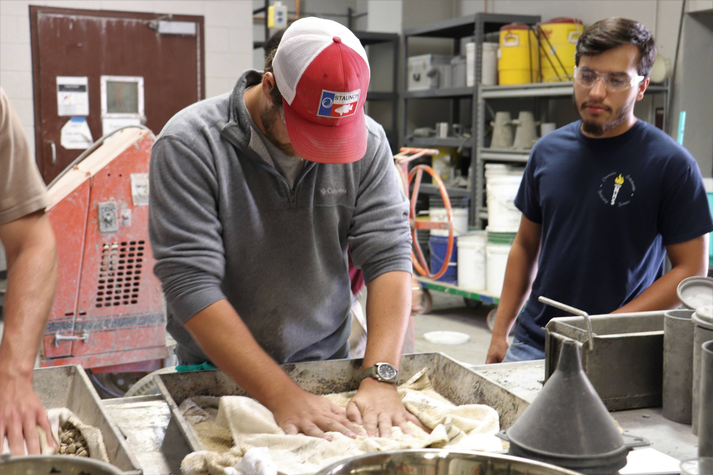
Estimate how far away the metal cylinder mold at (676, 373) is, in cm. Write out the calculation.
Edges: (679, 309), (676, 422)
True span: about 22.4 cm
Apparent span = sqrt((679 - 676)^2 + (422 - 309)^2) = 113 px
Focal length: about 700 px
Distance from the camera = focal length * true span / apparent span = 700 * 22.4 / 113 = 138.8 cm
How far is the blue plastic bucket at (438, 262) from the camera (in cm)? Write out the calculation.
Edges: (443, 236), (443, 281)
True span: about 36.9 cm
Apparent span = 281 - 236 = 45 px
Distance from the camera = focal length * true span / apparent span = 700 * 36.9 / 45 = 574.0 cm
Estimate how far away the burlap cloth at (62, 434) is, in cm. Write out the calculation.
Edges: (36, 428), (102, 437)
True span: about 10.8 cm
Apparent span = sqrt((102 - 36)^2 + (437 - 428)^2) = 67 px
Distance from the camera = focal length * true span / apparent span = 700 * 10.8 / 67 = 112.8 cm
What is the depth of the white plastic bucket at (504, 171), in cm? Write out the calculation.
Edges: (484, 173), (524, 167)
True span: about 32.1 cm
Apparent span = sqrt((524 - 484)^2 + (173 - 167)^2) = 40 px
Distance from the camera = focal length * true span / apparent span = 700 * 32.1 / 40 = 561.8 cm
